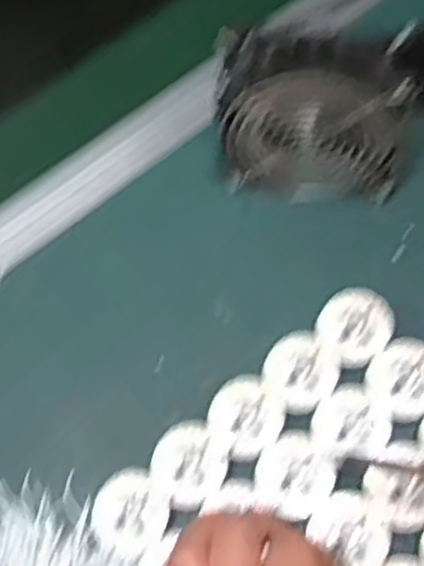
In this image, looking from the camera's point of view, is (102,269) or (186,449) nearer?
(186,449)

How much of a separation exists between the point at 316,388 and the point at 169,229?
18.5 centimetres

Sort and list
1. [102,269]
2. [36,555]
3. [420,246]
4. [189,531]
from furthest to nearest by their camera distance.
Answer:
[102,269], [420,246], [36,555], [189,531]

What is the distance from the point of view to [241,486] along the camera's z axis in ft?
1.443

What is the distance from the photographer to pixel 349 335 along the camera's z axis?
0.469 m

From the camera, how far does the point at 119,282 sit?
0.564 m

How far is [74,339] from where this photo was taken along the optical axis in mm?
547

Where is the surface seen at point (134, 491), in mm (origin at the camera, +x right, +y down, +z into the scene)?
(-46, 125, 441)

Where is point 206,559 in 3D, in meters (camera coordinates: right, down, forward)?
(-0.003, 0.146, 0.387)

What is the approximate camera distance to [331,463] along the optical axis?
43.8 centimetres

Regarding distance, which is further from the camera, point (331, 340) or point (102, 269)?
point (102, 269)

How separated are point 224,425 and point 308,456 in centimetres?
5.3

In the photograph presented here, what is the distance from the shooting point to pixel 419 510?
42.7 centimetres

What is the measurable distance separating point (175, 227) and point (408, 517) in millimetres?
270

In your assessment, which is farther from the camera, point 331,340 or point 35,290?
point 35,290

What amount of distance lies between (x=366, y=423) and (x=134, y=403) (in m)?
0.186

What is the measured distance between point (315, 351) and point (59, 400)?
0.193 m

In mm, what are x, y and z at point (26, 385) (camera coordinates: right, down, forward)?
(-133, 74, 523)

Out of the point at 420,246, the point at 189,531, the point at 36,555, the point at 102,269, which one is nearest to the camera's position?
the point at 189,531

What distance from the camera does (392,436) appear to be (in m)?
0.444

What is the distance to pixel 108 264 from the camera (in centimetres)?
56.3

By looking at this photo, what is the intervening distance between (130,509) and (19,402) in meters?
0.130

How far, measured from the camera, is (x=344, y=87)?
0.437m
